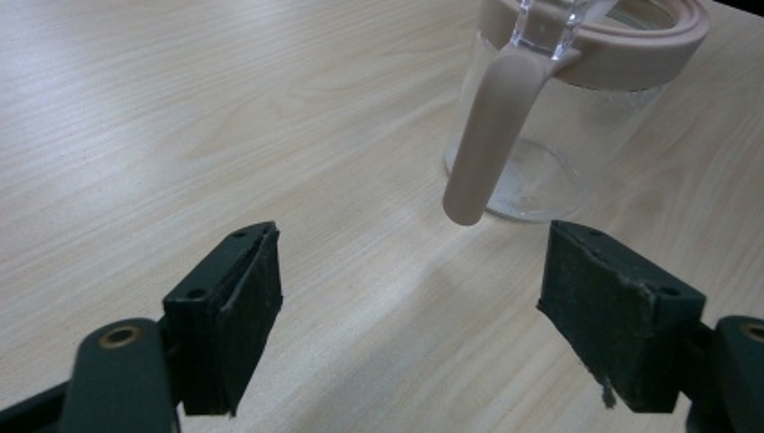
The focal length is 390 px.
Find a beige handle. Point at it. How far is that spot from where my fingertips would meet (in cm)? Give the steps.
Where the fingertips would meet: at (415, 242), depth ≈ 11.4 cm
Beige handle: at (518, 73), depth ≈ 11.8 cm
Ahead = object depth − fingertip depth = 11.8 − 11.4 = 0.4 cm
Right of the fingertips ≈ 3.1 cm
Down from the fingertips ≈ -5.1 cm
Total distance = √(ahead² + right² + down²) = √(0.4² + 3.1² + (-5.1)²) = 6.0 cm
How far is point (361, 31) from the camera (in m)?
0.312
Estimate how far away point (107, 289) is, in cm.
15.5
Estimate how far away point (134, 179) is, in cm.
19.3
